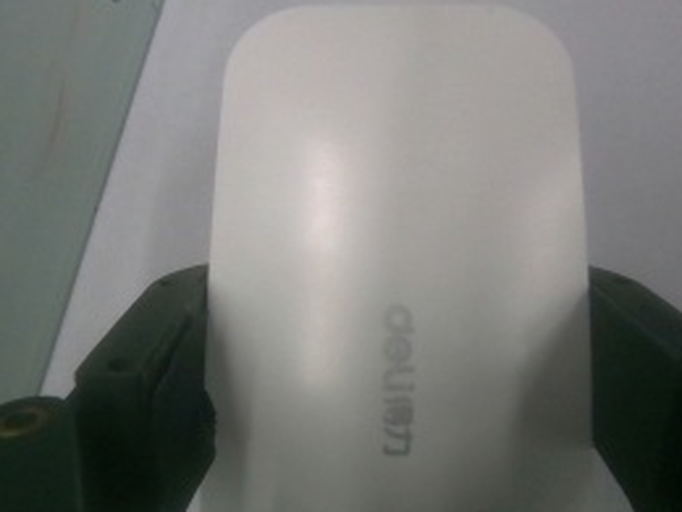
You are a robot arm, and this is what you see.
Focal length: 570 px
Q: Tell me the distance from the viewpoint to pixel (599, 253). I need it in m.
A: 0.134
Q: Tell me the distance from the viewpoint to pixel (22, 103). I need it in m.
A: 0.121
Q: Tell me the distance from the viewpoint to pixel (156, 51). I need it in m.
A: 0.152
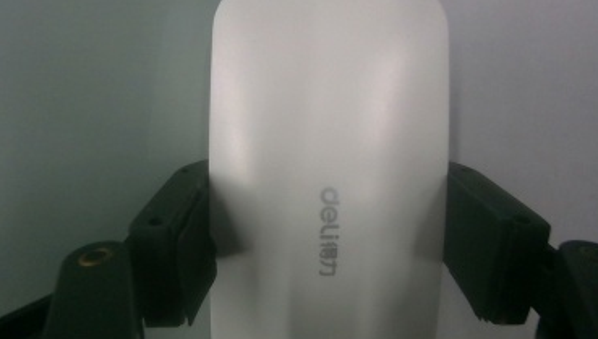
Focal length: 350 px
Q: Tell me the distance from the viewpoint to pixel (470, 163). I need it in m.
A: 0.128
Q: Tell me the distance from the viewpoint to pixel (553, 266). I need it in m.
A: 0.063
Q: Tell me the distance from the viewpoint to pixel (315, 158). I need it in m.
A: 0.082
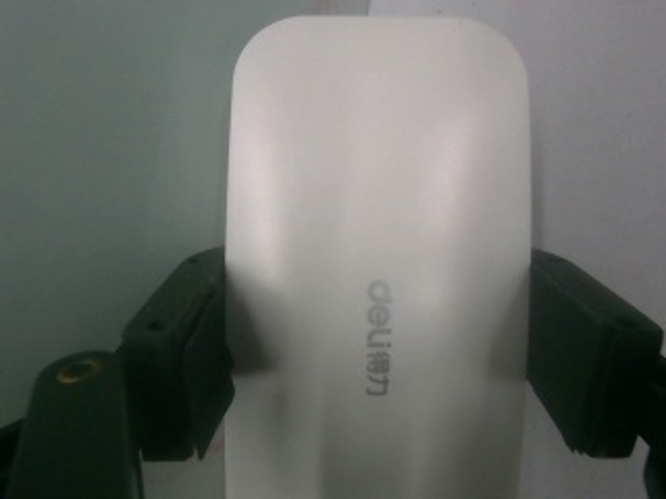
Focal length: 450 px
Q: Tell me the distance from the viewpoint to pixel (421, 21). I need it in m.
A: 0.086
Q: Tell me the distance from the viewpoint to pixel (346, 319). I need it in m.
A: 0.082
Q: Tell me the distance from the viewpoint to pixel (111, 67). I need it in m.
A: 0.168
